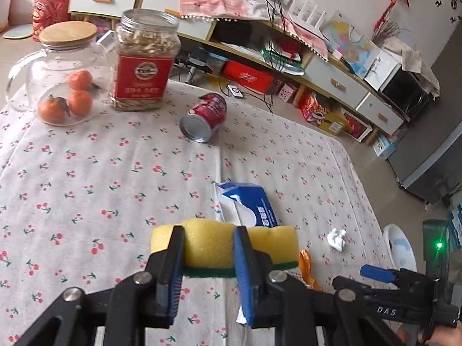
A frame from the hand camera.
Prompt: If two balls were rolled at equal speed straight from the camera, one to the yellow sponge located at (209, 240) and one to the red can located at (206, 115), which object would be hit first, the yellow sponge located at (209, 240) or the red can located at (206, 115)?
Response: The yellow sponge

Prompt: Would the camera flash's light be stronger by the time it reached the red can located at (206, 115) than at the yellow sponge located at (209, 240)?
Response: No

